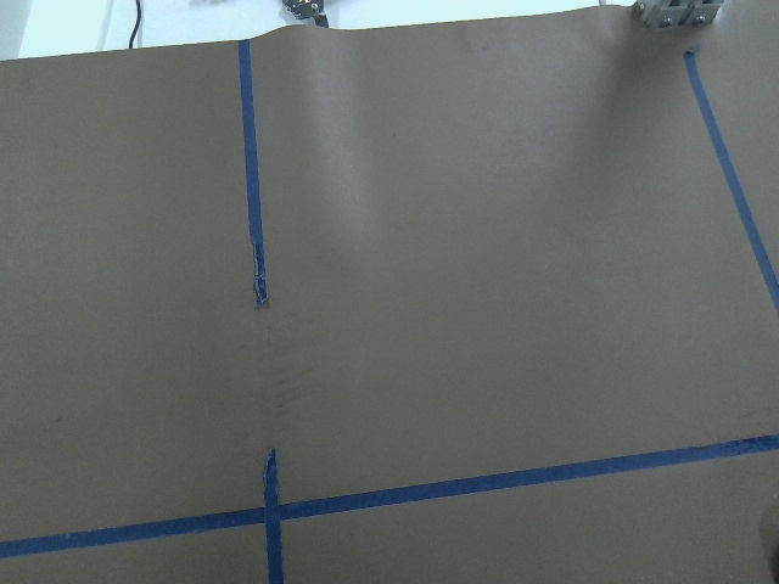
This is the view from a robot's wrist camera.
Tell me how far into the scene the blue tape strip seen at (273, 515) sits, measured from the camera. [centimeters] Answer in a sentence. Measured from the camera, the blue tape strip seen at (273, 515) is 38 cm away.
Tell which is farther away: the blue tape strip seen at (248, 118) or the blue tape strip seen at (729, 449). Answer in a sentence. Comparing the blue tape strip seen at (729, 449) and the blue tape strip seen at (248, 118), the more distant object is the blue tape strip seen at (248, 118).
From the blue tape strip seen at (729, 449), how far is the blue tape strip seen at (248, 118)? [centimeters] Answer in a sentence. In the real scene, the blue tape strip seen at (729, 449) and the blue tape strip seen at (248, 118) are separated by 46 cm, point to point.
